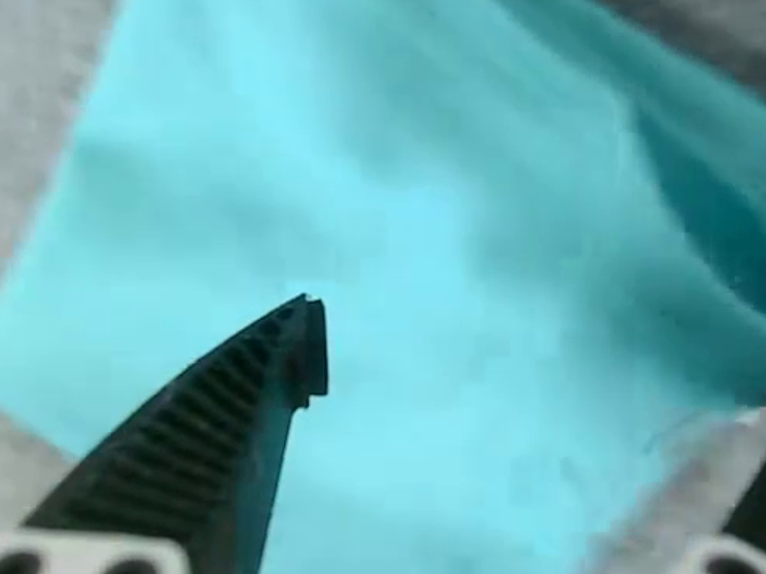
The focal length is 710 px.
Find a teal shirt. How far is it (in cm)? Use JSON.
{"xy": [400, 217], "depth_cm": 17.1}
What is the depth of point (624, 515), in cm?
16.8
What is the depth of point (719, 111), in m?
0.13
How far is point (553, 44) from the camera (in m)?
0.14
